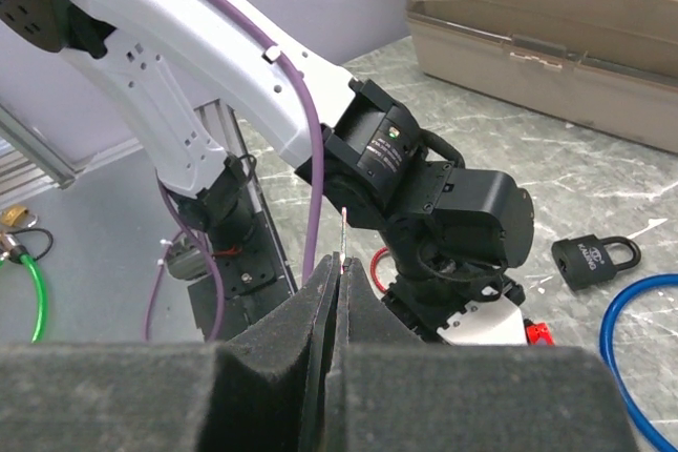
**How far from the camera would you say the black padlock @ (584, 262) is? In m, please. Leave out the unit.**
0.495

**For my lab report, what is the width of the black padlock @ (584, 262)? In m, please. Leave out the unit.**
0.051

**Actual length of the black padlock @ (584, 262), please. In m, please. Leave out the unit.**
0.094

